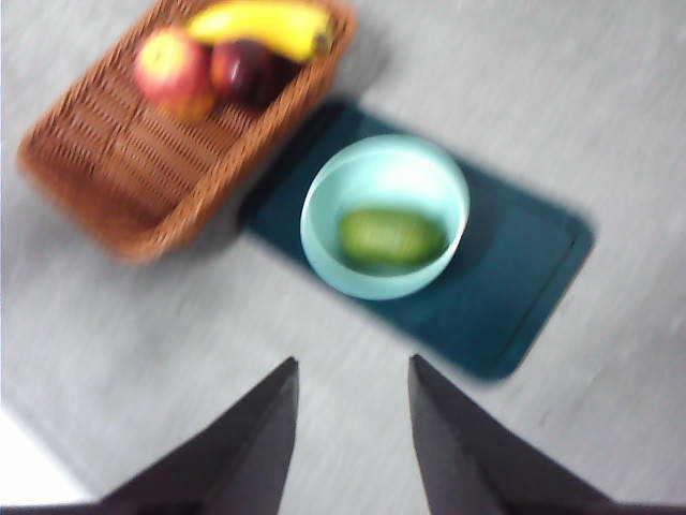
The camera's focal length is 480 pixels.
What depth does the camera see the dark tray at column 516, row 289 at?
A) 228 mm
B) 372 mm
C) 140 mm
D) 86 mm
Answer: B
between point column 191, row 350 and point column 421, row 425 which is further from camera
A) point column 191, row 350
B) point column 421, row 425
Answer: A
depth of the teal bowl at column 321, row 232
A) 593 mm
B) 372 mm
Answer: B
What's the range from the camera to point column 420, row 283?
A) 526 mm
B) 338 mm
C) 217 mm
D) 140 mm
Answer: B
Which is farther from the spot the photo was taken from, point column 99, row 197 or point column 523, row 310?
A) point column 523, row 310
B) point column 99, row 197
Answer: B
